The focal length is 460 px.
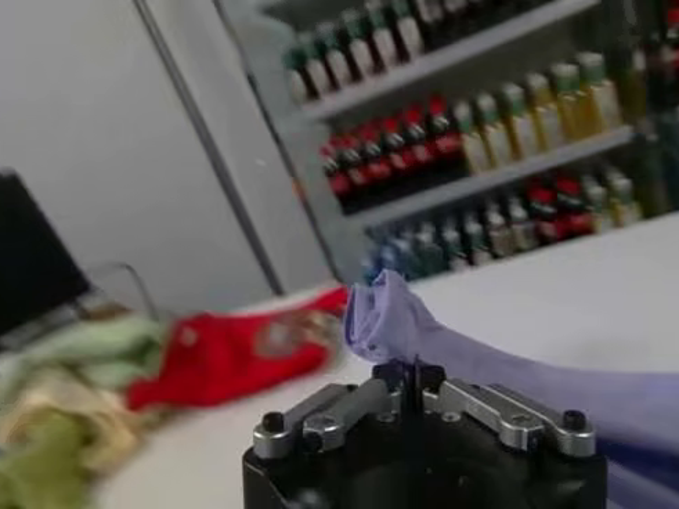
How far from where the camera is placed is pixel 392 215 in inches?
52.92

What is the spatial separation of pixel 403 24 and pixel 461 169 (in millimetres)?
416

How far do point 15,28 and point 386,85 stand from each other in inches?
65.78

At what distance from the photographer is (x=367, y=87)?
1.238 metres

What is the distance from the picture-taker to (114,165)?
2.126 metres

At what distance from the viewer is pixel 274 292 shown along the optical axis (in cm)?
219.4

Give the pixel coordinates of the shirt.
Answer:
(387, 316)

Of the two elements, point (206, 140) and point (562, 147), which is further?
point (206, 140)

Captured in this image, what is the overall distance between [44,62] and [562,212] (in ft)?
6.919

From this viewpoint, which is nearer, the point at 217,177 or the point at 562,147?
the point at 562,147

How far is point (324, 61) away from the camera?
1.285 meters

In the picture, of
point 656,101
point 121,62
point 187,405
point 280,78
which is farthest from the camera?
point 121,62

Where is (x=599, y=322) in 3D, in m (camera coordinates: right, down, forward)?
(0.234, 0.062, 0.385)

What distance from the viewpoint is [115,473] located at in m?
0.500

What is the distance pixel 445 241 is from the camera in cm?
135.8

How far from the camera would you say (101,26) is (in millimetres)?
1895

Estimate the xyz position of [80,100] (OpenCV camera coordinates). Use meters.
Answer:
(-1.090, -0.653, 2.036)

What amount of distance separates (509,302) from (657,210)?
3.165 feet
